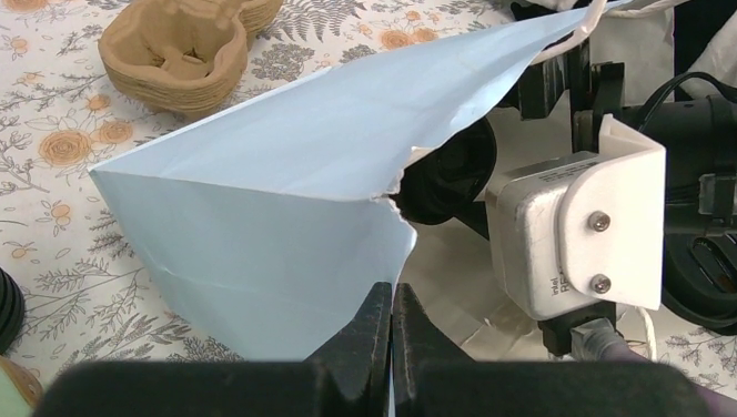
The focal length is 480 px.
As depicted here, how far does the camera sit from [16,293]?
0.332 m

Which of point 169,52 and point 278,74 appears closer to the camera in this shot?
point 169,52

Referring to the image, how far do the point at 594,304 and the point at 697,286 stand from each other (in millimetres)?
222

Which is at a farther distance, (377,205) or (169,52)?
(169,52)

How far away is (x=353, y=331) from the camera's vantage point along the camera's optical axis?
0.331 feet

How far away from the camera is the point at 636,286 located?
0.440 feet

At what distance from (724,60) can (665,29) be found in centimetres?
36.1

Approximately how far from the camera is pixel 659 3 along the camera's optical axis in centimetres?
19.6

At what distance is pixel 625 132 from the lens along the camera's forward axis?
0.147 m

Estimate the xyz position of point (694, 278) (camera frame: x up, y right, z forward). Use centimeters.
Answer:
(-4.7, 21.9, 30.3)

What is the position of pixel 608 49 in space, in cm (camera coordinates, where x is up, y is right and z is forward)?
(7.1, 10.7, 20.7)

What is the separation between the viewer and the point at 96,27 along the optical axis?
51.4cm

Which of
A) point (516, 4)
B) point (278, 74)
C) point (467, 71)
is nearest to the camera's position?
point (467, 71)

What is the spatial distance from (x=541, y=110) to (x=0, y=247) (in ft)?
1.323

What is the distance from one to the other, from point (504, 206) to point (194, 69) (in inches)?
15.79

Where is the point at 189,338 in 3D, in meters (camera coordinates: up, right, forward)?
(-0.097, -0.132, 0.359)

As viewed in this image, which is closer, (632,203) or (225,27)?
(632,203)

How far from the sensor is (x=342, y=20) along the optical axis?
1.902ft

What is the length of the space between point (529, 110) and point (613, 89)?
41mm

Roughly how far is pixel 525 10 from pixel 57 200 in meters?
0.567

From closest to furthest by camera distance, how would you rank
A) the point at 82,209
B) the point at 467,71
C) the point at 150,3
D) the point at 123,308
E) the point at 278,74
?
the point at 467,71 < the point at 123,308 < the point at 82,209 < the point at 150,3 < the point at 278,74

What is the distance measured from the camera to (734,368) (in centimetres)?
40.5

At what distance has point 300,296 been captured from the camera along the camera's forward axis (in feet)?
0.590
